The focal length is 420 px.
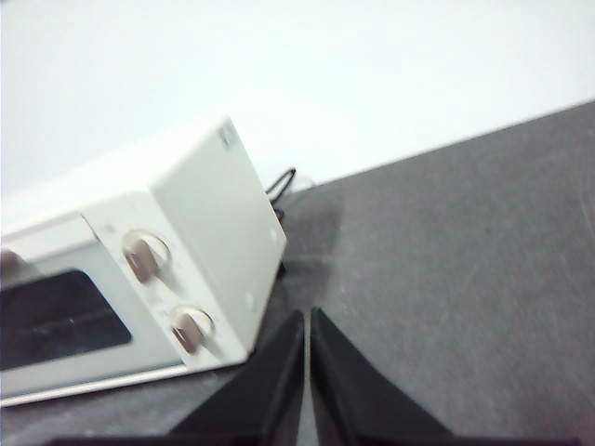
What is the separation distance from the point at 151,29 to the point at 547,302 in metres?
0.66

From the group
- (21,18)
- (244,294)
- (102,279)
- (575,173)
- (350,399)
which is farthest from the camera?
(21,18)

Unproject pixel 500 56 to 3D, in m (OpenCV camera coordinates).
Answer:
(0.290, -0.246, 0.626)

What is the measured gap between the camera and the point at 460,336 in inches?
13.47

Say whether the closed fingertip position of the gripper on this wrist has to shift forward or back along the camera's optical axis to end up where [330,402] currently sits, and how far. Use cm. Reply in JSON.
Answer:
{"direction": "back", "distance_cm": 3.8}

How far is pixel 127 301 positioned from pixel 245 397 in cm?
31.9

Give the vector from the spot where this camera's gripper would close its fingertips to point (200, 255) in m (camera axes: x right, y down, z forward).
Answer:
(-0.086, -0.003, 0.217)

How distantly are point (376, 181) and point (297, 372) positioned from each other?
0.60 metres

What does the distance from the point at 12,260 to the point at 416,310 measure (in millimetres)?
350

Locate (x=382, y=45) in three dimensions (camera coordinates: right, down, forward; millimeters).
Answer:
(117, -268, 637)

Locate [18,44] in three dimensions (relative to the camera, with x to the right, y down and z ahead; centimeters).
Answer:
(-48.0, -29.8, 69.9)

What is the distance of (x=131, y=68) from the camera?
698mm

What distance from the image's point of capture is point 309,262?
536 mm

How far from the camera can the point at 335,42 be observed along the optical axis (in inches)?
25.29

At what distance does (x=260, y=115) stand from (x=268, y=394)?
673 mm

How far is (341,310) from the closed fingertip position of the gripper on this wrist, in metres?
0.31

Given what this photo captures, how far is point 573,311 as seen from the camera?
322 mm

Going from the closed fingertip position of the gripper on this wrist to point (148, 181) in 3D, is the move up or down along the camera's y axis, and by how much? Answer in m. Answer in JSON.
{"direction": "up", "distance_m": 0.059}

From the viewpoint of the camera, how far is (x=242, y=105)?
0.71 metres

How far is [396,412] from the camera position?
0.233 ft

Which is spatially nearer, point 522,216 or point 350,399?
point 350,399

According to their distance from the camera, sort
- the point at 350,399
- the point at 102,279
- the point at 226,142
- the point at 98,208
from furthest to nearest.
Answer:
the point at 226,142, the point at 102,279, the point at 98,208, the point at 350,399

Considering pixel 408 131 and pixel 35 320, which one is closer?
pixel 35 320

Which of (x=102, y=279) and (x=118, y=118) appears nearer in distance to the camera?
(x=102, y=279)

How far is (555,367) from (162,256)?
0.29 metres

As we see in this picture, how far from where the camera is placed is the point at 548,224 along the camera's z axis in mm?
426

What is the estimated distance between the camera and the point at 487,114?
2.194ft
